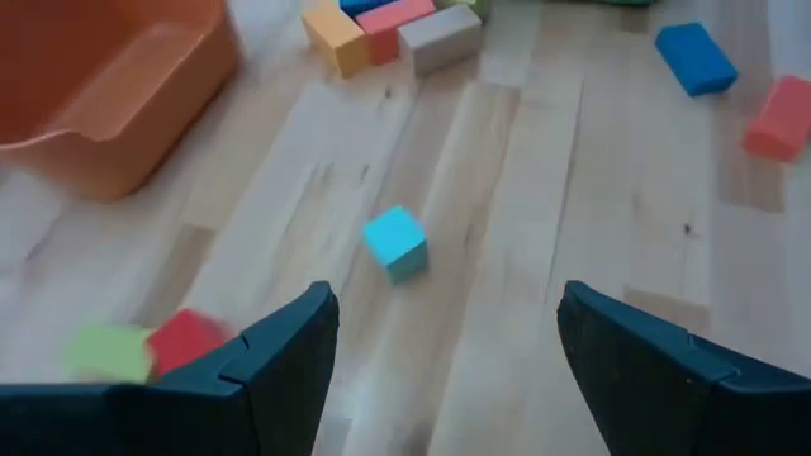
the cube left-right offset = 1.8 centimetres left
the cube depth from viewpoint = 24.0 centimetres
